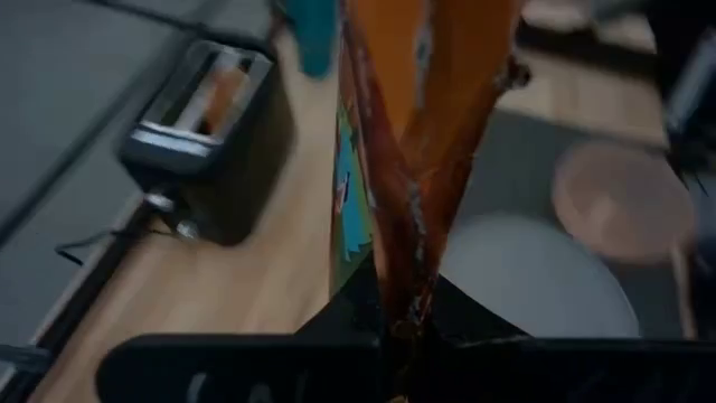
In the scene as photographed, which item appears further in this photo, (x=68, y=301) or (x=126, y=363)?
(x=68, y=301)

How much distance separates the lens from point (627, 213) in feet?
1.621

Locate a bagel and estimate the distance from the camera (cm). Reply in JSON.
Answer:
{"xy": [228, 83], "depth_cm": 41.2}

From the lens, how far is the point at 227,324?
433 millimetres

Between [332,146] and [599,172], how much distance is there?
0.396m

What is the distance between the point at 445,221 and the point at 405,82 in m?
0.026

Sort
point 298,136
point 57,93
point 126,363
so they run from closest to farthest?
1. point 126,363
2. point 298,136
3. point 57,93

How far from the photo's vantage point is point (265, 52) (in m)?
0.439

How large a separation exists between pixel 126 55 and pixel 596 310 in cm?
220.2

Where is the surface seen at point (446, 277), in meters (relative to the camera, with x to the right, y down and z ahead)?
(0.113, 0.095, 0.475)

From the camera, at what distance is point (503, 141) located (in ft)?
1.946

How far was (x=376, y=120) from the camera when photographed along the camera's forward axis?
70 mm

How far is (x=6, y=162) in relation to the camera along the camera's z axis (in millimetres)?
1475

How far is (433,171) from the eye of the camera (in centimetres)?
6.5

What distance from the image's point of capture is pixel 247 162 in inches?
16.13

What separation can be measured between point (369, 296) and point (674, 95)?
0.808 meters

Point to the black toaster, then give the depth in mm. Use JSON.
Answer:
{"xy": [207, 146], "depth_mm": 365}

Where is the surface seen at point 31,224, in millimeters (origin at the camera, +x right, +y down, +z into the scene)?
(-1237, 74, 1348)

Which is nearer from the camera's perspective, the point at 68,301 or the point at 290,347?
the point at 290,347
